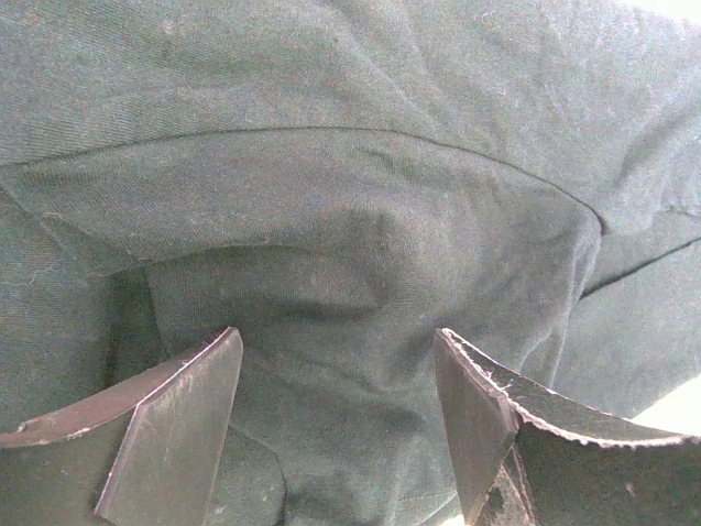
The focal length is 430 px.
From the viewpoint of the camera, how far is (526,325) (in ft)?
0.713

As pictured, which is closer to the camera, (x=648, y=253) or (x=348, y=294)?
(x=348, y=294)

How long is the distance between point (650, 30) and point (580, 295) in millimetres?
140

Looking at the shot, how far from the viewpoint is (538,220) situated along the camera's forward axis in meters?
0.216

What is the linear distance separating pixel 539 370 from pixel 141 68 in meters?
0.223

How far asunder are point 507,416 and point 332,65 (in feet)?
0.390

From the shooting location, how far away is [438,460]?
0.203m

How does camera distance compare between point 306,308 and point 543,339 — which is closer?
point 306,308

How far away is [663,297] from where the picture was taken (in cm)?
29.1

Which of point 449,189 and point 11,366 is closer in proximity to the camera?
point 11,366

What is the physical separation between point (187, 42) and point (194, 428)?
0.104m

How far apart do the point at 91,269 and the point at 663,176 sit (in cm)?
29.6

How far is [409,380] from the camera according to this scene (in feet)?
0.614

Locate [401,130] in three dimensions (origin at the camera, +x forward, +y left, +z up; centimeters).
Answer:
(16.0, -1.9, 5.0)

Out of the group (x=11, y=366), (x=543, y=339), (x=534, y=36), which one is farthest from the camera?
(x=543, y=339)

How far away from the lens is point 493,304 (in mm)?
215

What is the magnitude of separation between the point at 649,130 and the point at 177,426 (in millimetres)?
272

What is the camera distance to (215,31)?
0.121 m

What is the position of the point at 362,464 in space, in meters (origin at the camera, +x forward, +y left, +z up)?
(0.182, -0.005, -0.086)

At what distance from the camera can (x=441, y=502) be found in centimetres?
21.1

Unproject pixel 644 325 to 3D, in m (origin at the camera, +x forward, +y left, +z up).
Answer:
(0.288, -0.202, -0.043)

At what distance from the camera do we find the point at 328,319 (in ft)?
0.535

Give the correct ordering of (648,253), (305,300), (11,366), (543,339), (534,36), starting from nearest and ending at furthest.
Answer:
(11,366), (305,300), (534,36), (543,339), (648,253)
